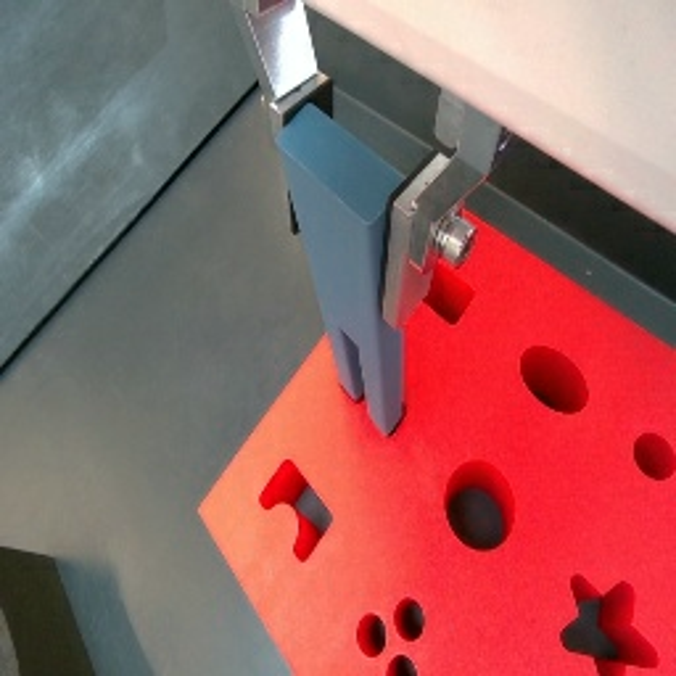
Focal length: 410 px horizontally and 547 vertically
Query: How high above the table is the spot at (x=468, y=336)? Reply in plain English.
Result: Its height is 4.9 cm.
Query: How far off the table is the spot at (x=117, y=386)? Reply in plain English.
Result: Its height is 0.0 cm.
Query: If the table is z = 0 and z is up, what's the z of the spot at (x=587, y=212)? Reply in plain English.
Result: It's 1.8 cm up.
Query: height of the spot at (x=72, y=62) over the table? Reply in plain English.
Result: It's 8.3 cm up.
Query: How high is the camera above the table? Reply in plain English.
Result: The camera is at 28.1 cm.
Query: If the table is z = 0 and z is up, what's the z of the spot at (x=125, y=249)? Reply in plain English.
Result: Its height is 0.0 cm.
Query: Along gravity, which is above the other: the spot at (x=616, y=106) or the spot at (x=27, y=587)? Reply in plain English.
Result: The spot at (x=616, y=106) is higher.
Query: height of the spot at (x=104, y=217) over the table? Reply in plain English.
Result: It's 1.6 cm up.
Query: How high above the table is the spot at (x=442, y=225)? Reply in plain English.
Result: Its height is 19.5 cm.
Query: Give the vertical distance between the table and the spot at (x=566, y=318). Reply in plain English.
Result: Its height is 4.9 cm.
